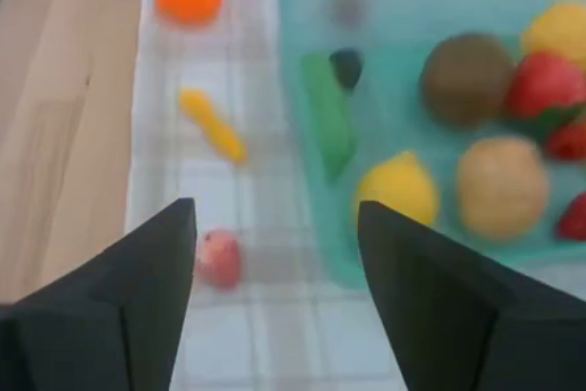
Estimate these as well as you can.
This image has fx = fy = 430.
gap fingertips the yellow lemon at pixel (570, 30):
27.5 cm
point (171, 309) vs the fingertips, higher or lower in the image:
lower
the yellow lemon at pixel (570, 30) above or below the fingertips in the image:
above
